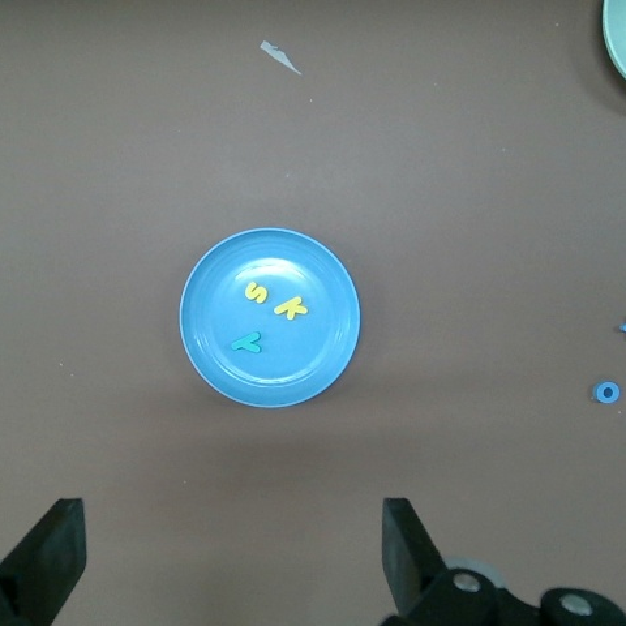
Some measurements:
axial distance tip to the blue plate near column 204, row 281 ... 40.6 centimetres.
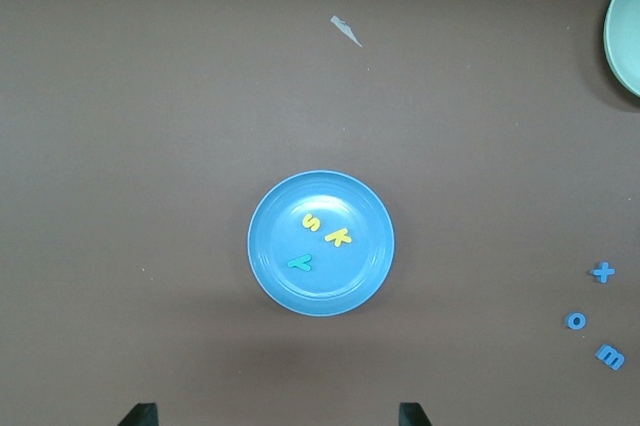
axial distance tip to the blue plate near column 282, row 285 ... 40.8 centimetres.
